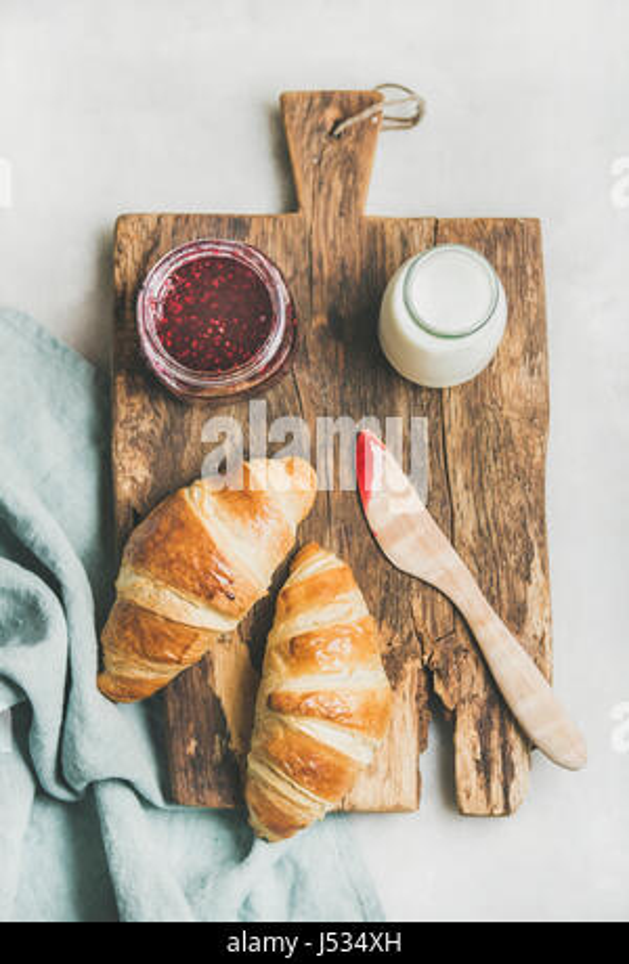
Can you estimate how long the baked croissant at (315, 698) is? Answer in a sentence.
It's 0.128 metres long.
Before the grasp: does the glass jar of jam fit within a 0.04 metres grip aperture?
no
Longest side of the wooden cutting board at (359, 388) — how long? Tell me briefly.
Best guess, 0.354 metres.
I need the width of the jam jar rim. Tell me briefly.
Somewhere near 0.070 metres.
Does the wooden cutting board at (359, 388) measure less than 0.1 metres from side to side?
no
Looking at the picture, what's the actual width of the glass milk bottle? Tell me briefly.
Something like 0.065 metres.
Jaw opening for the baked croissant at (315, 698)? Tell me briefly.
0.059 metres
